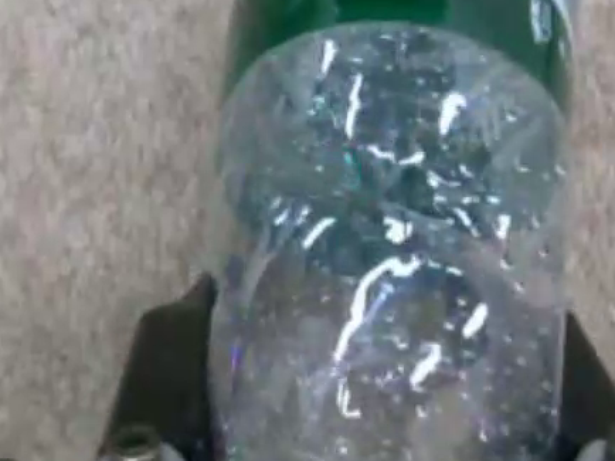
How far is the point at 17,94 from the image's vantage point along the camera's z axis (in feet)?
0.483

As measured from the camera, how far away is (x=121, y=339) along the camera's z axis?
12.9 cm

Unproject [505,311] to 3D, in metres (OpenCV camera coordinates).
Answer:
(0.026, 0.008, 0.093)

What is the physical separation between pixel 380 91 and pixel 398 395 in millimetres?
32

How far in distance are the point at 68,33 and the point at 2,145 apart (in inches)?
1.02

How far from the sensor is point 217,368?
0.098 meters

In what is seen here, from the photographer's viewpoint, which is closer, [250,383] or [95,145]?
[250,383]

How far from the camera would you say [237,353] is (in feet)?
0.314

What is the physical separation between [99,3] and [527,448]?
0.390 feet

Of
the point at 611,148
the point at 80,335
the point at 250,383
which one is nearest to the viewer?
the point at 250,383

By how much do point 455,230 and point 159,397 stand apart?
0.145ft

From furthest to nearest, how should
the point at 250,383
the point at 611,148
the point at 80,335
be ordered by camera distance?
the point at 611,148, the point at 80,335, the point at 250,383

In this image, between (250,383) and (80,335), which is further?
(80,335)

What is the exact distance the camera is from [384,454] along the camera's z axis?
8.7 cm

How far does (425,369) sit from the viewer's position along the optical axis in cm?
8.9

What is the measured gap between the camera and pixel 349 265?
0.303ft

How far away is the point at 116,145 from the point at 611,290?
0.104m

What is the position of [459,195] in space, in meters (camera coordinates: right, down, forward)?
(0.021, -0.003, 0.095)

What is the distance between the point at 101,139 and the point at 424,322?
0.083m

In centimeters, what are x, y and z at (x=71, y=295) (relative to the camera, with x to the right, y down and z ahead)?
(-4.5, 0.9, 13.0)

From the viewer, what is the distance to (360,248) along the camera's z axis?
0.304 ft

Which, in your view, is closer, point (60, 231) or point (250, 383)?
point (250, 383)

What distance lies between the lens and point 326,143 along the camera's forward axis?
9.8cm
